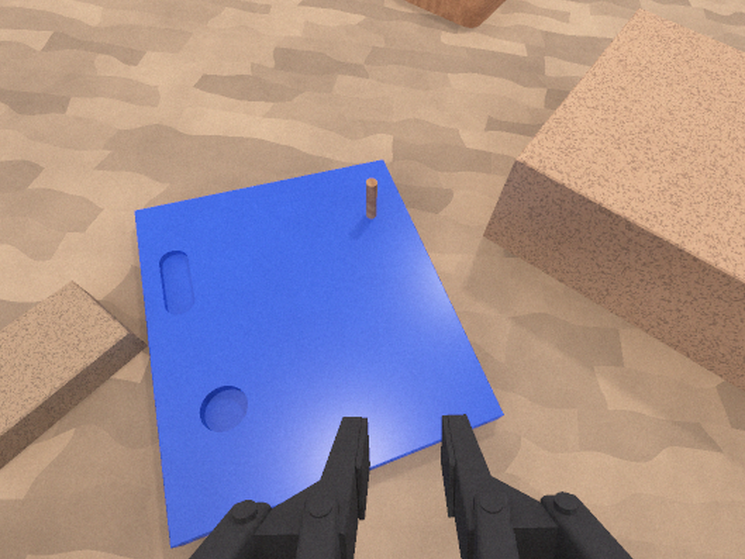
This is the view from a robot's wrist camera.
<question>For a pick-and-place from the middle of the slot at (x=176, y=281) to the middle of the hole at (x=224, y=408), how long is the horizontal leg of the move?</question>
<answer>2.8 inches.</answer>
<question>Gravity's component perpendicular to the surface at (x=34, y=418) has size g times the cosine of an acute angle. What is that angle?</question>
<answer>89°.</answer>
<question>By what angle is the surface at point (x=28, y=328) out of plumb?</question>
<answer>90°.</answer>
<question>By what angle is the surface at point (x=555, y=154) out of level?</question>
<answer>0°.</answer>
